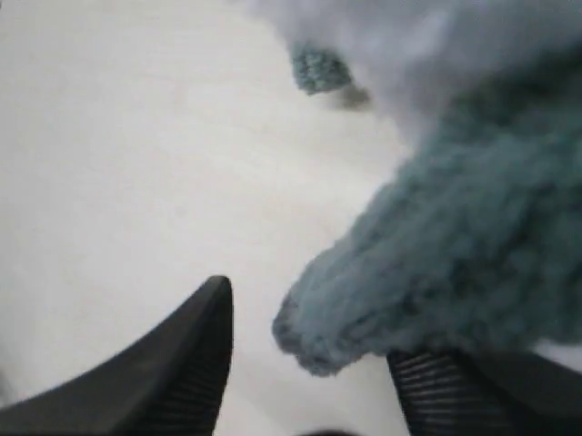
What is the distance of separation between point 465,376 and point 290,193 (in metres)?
0.150

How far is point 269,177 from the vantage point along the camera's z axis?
0.223m

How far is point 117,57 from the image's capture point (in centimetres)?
33.5

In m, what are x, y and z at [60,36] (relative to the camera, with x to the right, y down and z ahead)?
(-0.206, -0.146, 0.406)

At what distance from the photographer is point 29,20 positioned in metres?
0.460

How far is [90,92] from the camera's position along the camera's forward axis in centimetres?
35.6

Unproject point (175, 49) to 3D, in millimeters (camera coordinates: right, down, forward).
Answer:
(-73, -97, 289)

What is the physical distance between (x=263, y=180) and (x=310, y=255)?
48 millimetres

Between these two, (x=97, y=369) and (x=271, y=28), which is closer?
(x=97, y=369)

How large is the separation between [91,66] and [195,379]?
0.338 meters

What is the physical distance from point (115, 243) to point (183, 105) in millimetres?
107

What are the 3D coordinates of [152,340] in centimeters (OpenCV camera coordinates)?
(-2.5, 2.6, 8.3)

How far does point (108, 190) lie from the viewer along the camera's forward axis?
0.320 m

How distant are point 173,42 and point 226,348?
23.5 cm

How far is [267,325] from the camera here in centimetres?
21.3

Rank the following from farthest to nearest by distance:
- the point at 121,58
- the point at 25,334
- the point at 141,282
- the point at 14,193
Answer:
the point at 14,193 > the point at 25,334 > the point at 121,58 > the point at 141,282

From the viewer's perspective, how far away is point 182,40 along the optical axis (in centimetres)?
28.5

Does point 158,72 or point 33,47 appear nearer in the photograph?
point 158,72

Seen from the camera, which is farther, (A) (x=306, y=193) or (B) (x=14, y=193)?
(B) (x=14, y=193)

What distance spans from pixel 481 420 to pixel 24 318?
41.6cm

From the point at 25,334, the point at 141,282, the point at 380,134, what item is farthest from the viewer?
the point at 25,334

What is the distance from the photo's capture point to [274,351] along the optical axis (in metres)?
0.208

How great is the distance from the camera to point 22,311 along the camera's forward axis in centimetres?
39.0
